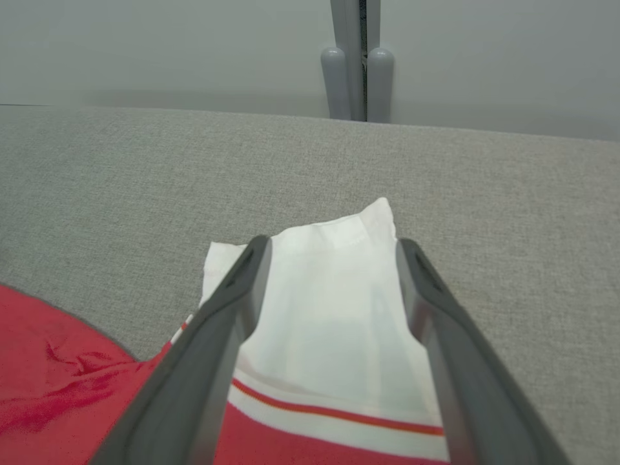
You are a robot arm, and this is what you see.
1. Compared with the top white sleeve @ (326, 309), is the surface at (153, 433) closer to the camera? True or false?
True
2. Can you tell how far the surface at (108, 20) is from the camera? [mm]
Maybe 511 mm.
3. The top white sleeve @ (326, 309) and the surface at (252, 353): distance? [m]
Roughly 0.044 m in a straight line.
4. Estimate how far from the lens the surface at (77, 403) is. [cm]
Roughly 17.1 cm from the viewpoint.
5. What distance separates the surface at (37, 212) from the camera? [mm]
Approximately 249 mm.
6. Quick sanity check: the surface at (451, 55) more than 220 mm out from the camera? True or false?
True
